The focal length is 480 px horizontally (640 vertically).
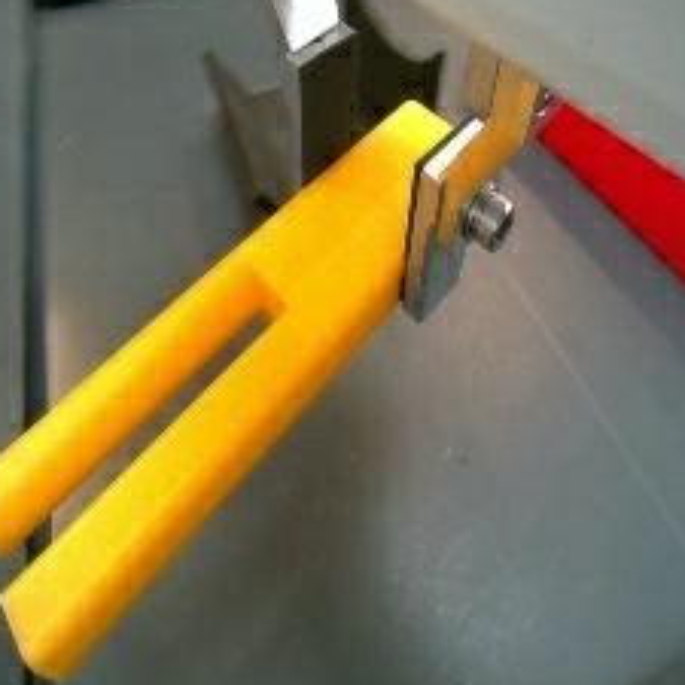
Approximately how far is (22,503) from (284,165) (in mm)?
230

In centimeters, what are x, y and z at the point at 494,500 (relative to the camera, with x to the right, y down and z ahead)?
(6.6, 5.1, 20.6)

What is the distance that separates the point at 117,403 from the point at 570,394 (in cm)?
20.5

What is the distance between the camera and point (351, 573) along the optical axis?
0.190 metres

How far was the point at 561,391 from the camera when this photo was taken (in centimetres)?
23.4

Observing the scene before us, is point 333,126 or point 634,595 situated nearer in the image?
point 333,126

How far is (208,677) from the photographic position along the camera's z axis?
0.171 meters

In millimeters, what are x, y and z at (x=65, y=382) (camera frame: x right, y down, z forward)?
(-132, 14, 226)

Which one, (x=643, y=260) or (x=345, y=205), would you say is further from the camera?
(x=643, y=260)

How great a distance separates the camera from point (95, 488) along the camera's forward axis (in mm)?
202

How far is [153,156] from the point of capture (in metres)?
0.314

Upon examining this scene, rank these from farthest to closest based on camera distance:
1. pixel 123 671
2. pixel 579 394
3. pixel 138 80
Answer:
pixel 138 80
pixel 579 394
pixel 123 671

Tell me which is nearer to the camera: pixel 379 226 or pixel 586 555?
pixel 379 226

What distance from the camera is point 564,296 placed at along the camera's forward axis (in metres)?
0.264

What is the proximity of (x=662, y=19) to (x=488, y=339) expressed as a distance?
0.674 feet

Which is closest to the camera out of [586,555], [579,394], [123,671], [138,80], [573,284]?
[123,671]

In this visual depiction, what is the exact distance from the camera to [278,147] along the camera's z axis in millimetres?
310

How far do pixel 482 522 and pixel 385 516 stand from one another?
0.041 meters

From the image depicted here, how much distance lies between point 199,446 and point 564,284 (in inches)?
9.10

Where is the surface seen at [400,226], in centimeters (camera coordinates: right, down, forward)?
(1.6, -2.4, 13.3)

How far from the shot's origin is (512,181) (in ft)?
1.024

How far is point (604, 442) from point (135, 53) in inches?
15.32

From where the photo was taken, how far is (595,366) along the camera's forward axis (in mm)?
242
